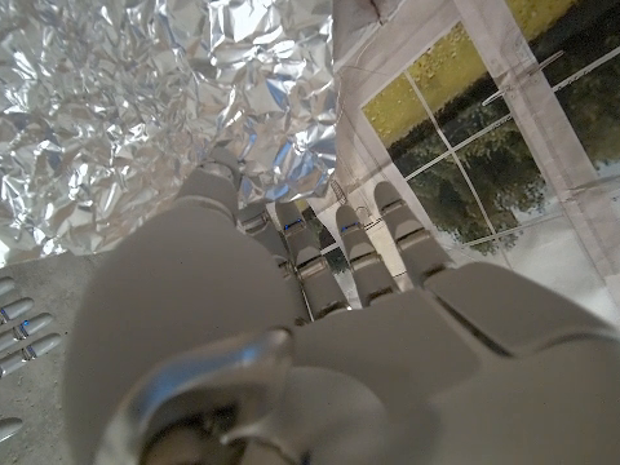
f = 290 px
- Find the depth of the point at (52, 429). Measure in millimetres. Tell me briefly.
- Depth: 517 millimeters.
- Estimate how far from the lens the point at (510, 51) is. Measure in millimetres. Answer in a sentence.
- The point at (510, 51) sits about 355 millimeters away.
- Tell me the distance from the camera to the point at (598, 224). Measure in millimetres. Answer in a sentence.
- I'd say 350 millimeters.
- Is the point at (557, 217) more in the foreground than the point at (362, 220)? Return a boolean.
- True
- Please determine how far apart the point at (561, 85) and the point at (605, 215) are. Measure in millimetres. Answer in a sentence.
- The distance is about 145 millimeters.
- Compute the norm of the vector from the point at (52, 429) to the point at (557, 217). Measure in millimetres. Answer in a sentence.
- That's roughly 884 millimeters.
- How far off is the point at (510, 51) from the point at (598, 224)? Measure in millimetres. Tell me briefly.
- approx 214 millimeters
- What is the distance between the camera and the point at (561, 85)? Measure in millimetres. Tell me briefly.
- Somewhere near 339 millimeters.
